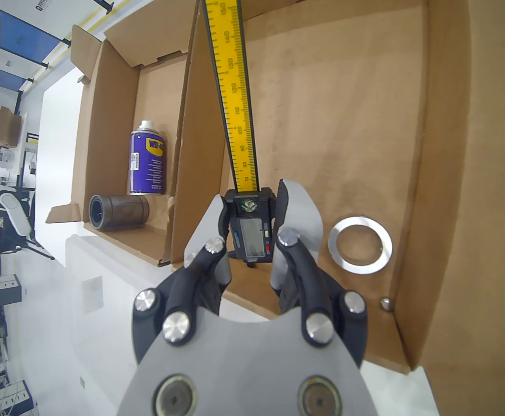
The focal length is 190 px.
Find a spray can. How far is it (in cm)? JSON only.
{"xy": [146, 143], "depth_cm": 26.7}
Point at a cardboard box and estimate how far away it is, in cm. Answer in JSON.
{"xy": [377, 106], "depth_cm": 16.4}
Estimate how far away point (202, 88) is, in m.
0.204
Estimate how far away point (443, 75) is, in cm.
11.8
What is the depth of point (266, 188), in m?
0.123
